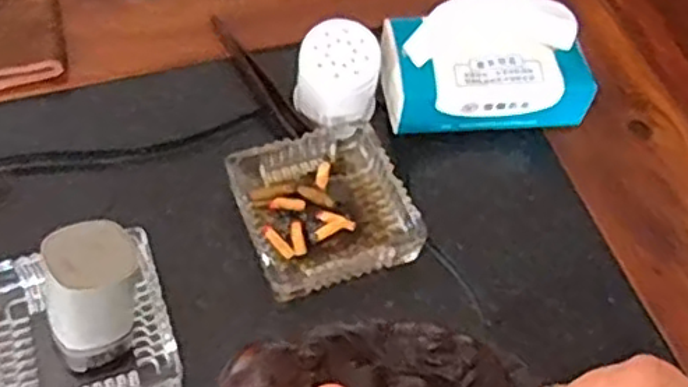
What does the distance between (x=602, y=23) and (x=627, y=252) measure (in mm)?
235

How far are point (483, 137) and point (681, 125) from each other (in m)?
0.168

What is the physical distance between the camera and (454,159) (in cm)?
65.4

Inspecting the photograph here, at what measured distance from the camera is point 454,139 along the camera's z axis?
2.207ft

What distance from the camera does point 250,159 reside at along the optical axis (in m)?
0.621

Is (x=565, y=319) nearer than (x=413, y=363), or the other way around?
(x=413, y=363)

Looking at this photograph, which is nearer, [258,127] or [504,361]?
[504,361]

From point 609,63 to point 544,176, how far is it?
13.9 centimetres

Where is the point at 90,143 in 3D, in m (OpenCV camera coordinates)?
(-0.209, -0.041, 0.655)

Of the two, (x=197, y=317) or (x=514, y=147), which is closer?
(x=197, y=317)

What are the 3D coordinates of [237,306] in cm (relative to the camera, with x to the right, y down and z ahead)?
(-7.7, 8.2, 58.2)

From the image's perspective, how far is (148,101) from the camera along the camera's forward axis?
26.58 inches

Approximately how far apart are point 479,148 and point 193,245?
0.247 meters

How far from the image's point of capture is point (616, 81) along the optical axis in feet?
2.323

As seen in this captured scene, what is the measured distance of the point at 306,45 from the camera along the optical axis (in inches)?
24.19

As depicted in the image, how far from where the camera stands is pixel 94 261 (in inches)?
19.07

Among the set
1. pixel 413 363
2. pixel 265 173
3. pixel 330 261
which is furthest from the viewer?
pixel 265 173

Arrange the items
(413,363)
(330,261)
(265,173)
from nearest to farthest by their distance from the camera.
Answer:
(413,363)
(330,261)
(265,173)

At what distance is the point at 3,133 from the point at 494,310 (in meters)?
0.413

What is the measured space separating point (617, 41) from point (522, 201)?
0.669ft

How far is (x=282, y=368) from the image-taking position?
27.1cm

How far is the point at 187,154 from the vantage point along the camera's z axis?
0.656 m

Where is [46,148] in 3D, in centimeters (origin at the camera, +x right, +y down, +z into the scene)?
(-24.2, -3.6, 64.8)
